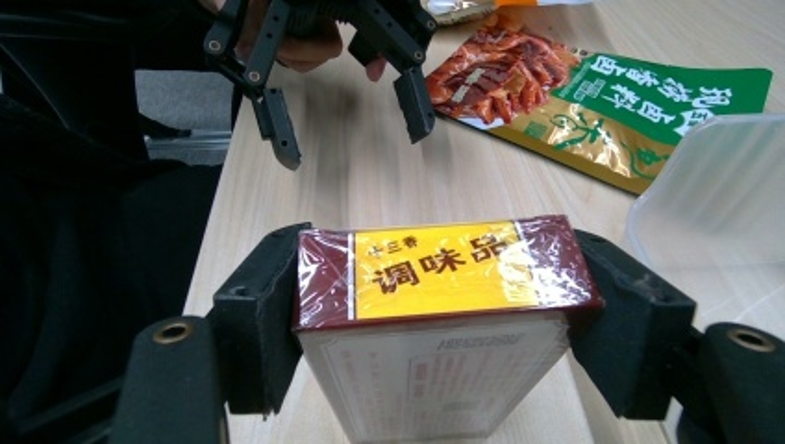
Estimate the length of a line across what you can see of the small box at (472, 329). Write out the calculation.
Actual size: about 5.0 cm
Opposite edges: (301, 339), (586, 323)
Size in the image = sqrt((586 - 301)^2 + (339 - 323)^2) = 285 px
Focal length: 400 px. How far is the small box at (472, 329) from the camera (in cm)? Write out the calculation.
Depth = focal length * actual size / size in the image = 400 * 5.0 / 285 = 7.0 cm
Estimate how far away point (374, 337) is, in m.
0.07
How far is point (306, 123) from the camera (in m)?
0.31
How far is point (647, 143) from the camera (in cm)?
27.9
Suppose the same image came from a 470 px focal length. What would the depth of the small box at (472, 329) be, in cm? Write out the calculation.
Depth = focal length * actual size / size in the image = 470 * 5.0 / 285 = 8.2 cm
